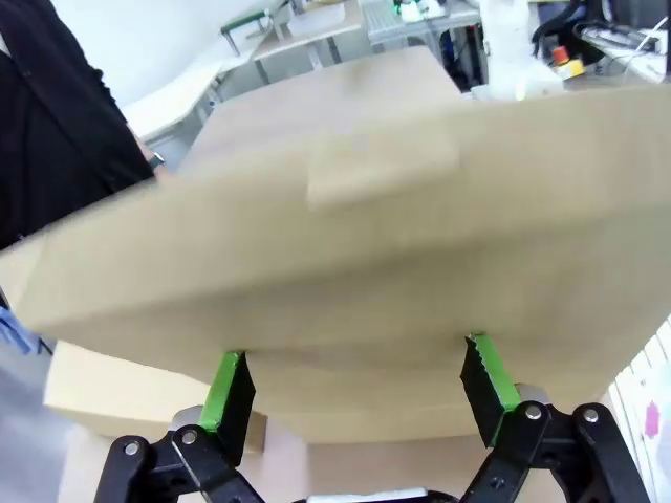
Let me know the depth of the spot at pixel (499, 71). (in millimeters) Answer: roughly 735 mm
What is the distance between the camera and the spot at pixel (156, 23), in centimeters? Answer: roughly 236.3 cm
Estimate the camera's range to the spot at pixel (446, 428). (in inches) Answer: roughly 9.6 in
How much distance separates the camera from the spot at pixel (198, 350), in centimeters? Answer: roughly 13.6 cm
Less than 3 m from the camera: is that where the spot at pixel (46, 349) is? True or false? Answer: true
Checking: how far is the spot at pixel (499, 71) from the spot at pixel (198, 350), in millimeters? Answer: roughly 863 mm
